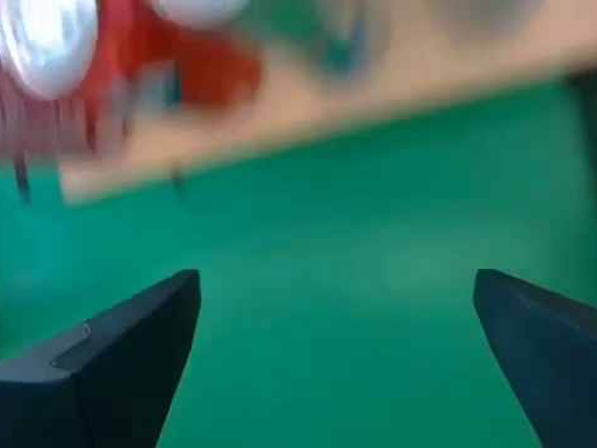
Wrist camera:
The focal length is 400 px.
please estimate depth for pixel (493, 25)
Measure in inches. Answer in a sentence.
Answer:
Along the camera's viewing axis, pixel (493, 25) is 7.9 in out.
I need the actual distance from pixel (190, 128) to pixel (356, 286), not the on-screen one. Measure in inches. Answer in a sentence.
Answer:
The segment joining pixel (190, 128) and pixel (356, 286) has a length of 8.7 in.
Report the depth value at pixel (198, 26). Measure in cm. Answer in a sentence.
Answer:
Pixel (198, 26) lies at roughly 19.5 cm from the camera.
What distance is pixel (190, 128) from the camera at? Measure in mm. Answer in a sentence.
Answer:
The range from the camera to pixel (190, 128) is 276 mm.
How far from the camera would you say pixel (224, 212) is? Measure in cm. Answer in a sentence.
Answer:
In this image, the depth of pixel (224, 212) is roughly 45.2 cm.
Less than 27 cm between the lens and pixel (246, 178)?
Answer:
no
